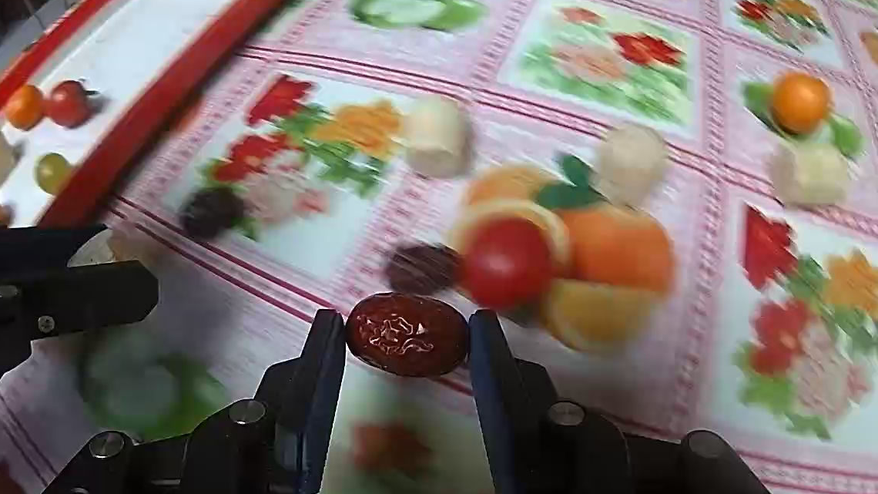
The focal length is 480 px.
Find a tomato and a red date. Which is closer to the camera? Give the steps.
Tomato: pixel (508, 259), depth ≈ 14.2 cm
Red date: pixel (405, 335), depth ≈ 11.6 cm
Depths: 11.6 < 14.2
Answer: red date
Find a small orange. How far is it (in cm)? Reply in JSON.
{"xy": [799, 95], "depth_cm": 16.6}
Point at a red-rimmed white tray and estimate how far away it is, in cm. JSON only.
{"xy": [162, 22], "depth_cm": 31.8}
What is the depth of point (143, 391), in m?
0.153
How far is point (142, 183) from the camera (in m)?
0.219
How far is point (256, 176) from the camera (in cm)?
20.9
